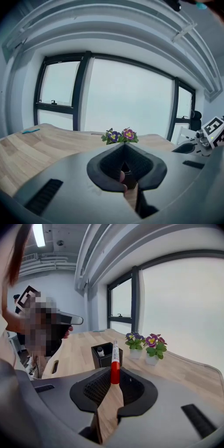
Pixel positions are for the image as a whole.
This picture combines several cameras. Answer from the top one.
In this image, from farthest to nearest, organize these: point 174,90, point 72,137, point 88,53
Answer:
1. point 174,90
2. point 88,53
3. point 72,137

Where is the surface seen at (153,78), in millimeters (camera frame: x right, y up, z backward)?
(689, 573, -910)

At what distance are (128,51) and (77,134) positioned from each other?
112.8cm

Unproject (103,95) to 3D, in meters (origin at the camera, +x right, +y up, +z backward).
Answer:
(-0.119, 0.234, -0.932)

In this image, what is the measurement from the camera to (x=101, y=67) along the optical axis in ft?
2.90

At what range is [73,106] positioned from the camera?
0.83 meters

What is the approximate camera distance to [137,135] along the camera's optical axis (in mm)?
1004

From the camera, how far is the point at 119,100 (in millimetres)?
941

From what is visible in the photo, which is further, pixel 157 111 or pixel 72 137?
pixel 157 111

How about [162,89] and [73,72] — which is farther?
[162,89]

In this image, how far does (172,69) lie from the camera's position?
0.70 meters

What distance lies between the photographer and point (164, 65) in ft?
2.26

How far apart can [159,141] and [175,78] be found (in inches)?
51.01

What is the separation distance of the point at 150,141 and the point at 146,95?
725mm

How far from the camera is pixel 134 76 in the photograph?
0.91 metres

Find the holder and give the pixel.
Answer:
[129, 178]

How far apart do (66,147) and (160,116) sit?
1.31 meters

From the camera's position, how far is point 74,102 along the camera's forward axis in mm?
830
